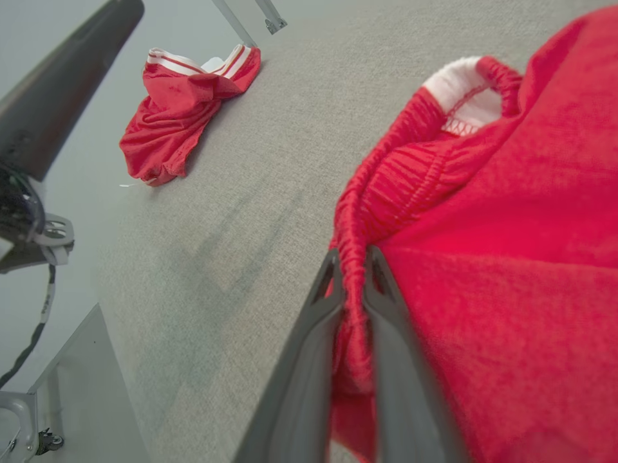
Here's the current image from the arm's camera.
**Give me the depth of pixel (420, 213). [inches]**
4.5 inches

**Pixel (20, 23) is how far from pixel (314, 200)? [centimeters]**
83.8 centimeters

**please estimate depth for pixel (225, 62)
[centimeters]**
41.5 centimeters

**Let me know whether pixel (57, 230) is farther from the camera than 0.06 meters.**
Yes

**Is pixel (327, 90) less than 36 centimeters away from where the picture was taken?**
Yes

